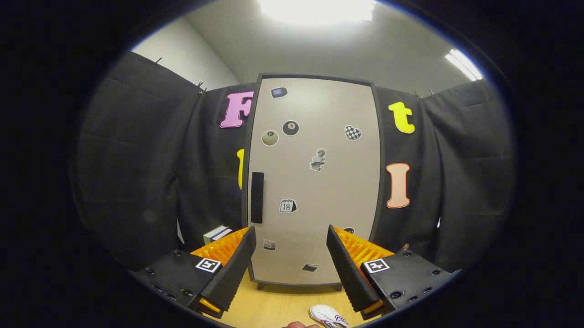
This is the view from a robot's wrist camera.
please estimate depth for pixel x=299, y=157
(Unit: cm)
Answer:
38.4 cm.
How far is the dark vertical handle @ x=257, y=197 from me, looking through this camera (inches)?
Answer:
14.6 in.
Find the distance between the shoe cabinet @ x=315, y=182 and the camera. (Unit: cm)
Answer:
37.7 cm.
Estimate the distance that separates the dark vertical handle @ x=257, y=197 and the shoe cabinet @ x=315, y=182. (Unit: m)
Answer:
0.158 m.
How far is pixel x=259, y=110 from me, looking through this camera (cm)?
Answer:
39.9 cm.
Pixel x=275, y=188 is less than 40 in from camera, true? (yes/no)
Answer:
Yes.
